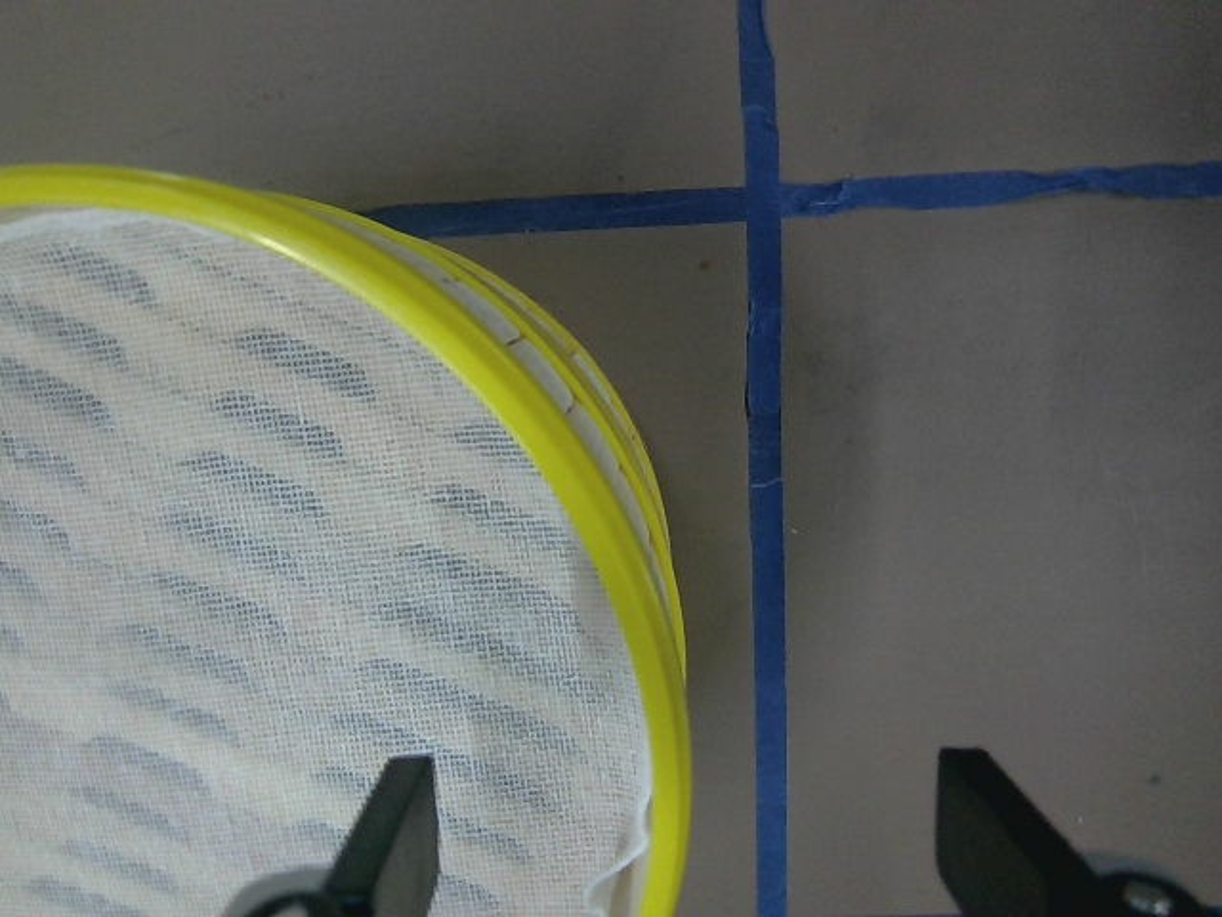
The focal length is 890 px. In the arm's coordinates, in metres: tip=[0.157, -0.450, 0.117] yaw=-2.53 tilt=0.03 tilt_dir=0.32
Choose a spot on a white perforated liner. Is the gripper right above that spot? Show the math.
White perforated liner: pixel (291, 568)
Spot straight below the gripper: (678, 763)
Gap right in the image ≈ -0.082 m
Gap up in the image ≈ 0.032 m
Image right, in the arm's axes = (cos(yaw), sin(yaw)) = (cos(-2.53), sin(-2.53)) = (-0.819, -0.574)
Image up, in the arm's axes = (-sin(yaw), cos(yaw)) = (0.574, -0.819)
Move = gap right · image right + gap up · image up = -0.082 · (-0.819, -0.574) + 0.032 · (0.574, -0.819) = (0.086, 0.021) m
New position = tip + move = (0.157, -0.450) + (0.086, 0.021) = (0.243, -0.429) m
Length of the move = √(0.086² + 0.021²) = 0.089 m
Lined up (within 0.02 m)? 0.089 ≥ 0.02, so no
